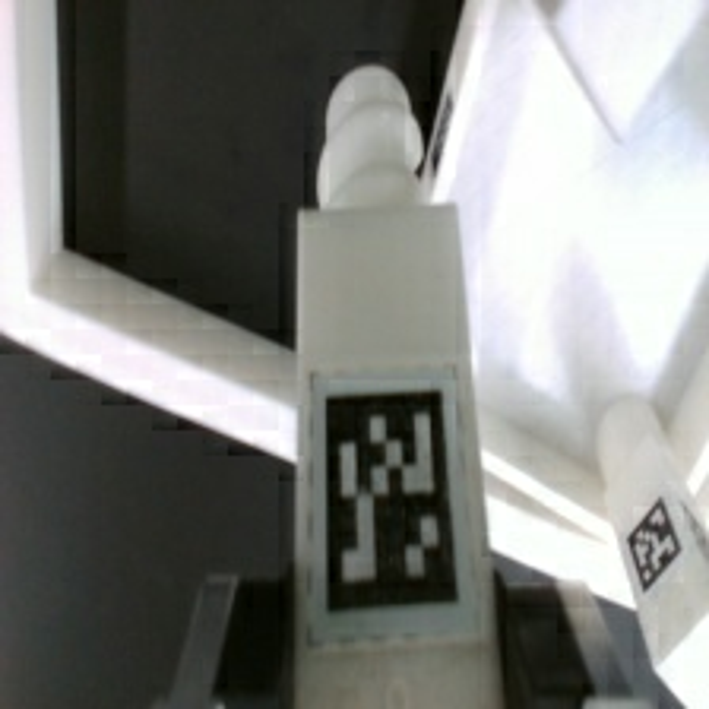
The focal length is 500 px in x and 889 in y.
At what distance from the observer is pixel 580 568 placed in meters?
0.28

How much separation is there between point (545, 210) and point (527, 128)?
0.03 metres

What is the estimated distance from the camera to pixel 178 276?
271mm

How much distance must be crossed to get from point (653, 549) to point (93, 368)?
26.9 centimetres

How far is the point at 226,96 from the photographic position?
0.24 metres

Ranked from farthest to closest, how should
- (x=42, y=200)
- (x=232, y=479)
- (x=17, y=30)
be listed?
(x=232, y=479), (x=42, y=200), (x=17, y=30)

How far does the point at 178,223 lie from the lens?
26.2 cm

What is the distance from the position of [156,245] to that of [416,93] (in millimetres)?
143

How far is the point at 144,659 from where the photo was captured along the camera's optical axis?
363 millimetres

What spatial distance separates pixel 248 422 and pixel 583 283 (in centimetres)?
17.8

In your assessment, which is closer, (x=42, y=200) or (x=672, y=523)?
(x=672, y=523)

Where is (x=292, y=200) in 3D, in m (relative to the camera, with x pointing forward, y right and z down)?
(0.257, -0.034, -0.043)

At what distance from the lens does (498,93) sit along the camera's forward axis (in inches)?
9.26

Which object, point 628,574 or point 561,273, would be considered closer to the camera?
point 628,574

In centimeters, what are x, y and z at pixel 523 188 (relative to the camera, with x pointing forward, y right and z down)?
(24.7, 8.1, -4.5)

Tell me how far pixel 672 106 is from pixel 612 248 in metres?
0.04

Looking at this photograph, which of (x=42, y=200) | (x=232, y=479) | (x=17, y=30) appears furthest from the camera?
(x=232, y=479)

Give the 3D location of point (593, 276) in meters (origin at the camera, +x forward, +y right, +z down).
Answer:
(0.259, 0.121, -0.021)

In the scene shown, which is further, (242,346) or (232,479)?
(232,479)

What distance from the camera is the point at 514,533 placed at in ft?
0.89

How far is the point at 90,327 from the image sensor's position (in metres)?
0.25

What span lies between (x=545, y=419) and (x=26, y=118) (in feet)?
0.91

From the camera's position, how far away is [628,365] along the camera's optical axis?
0.893 feet
